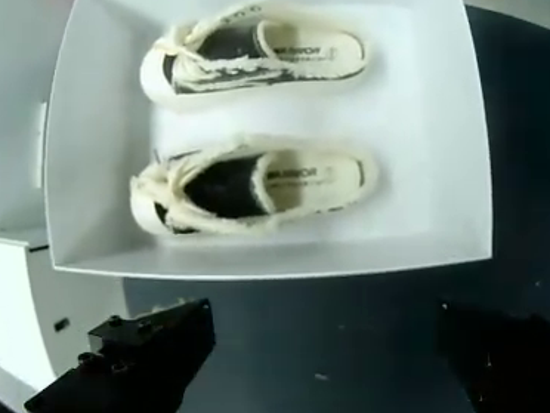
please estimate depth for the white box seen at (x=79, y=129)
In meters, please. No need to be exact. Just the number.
0.27
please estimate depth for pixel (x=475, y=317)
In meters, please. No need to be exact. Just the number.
0.08
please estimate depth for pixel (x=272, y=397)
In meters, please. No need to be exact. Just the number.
0.36
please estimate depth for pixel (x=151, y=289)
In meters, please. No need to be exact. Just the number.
0.37
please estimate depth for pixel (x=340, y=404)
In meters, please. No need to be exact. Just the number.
0.35
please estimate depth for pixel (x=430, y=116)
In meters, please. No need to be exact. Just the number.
0.29
